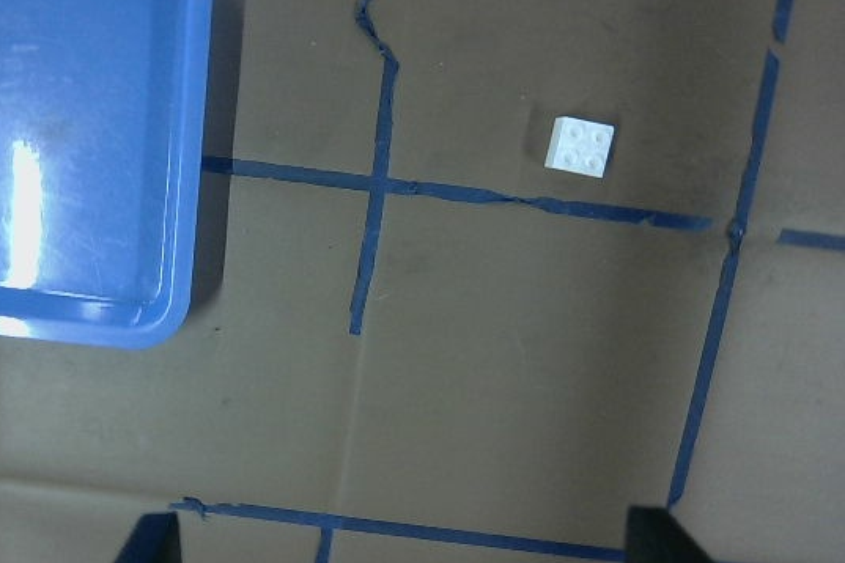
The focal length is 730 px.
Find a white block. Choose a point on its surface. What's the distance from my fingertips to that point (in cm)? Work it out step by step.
Where the fingertips would meet: pixel (400, 530), depth ~ 16.0 cm
White block: pixel (581, 143), depth ~ 44.5 cm
Forward = object depth - fingertip depth = 44.5 - 16.0 = 28.5 cm
Right of the fingertips ~ 13.0 cm
Down from the fingertips ~ -13.0 cm
Distance = sqrt(forward**2 + right**2 + down**2) = sqrt(28.5**2 + 13.0**2 + (-13.0)**2) = 33.9 cm
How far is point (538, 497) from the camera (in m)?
0.508
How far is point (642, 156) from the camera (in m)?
0.466
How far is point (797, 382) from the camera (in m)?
0.494
